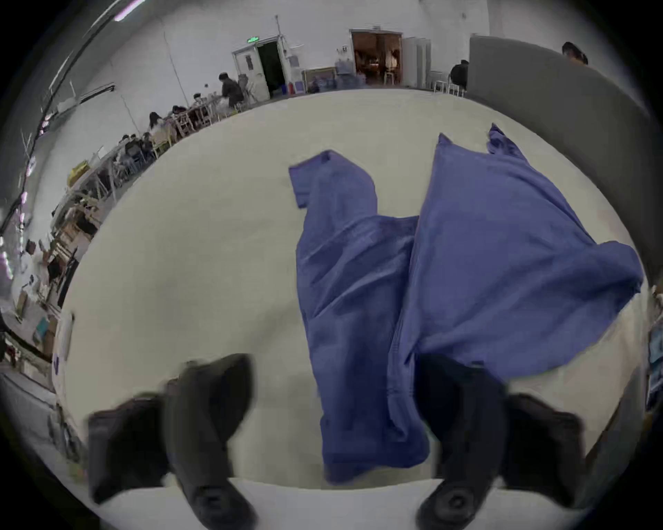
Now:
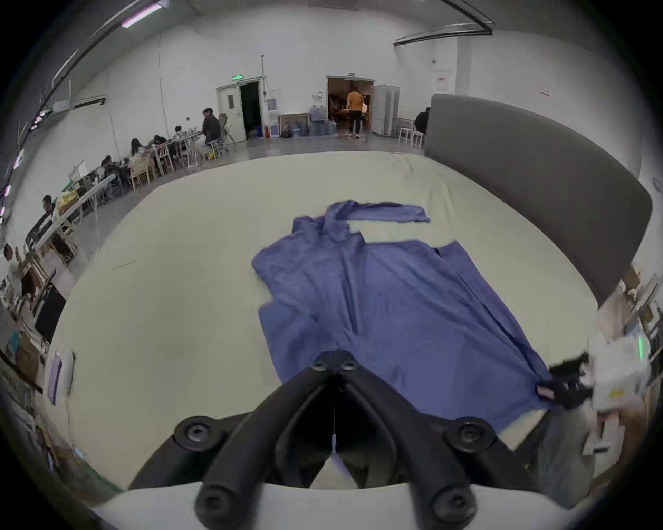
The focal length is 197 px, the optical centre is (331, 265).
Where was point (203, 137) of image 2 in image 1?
[224, 100]
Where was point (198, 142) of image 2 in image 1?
[219, 105]
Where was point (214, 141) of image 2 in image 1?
[236, 103]
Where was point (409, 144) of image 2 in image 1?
[445, 97]
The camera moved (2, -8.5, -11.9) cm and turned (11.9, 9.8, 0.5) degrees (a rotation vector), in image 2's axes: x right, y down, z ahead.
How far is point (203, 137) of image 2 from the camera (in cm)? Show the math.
Same point in image 1: (224, 100)
Lens distortion: too large to triangulate
Depth ~ 317.2 cm
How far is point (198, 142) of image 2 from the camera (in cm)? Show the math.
Same point in image 1: (219, 105)
Lens distortion: too large to triangulate
Depth ~ 315.0 cm
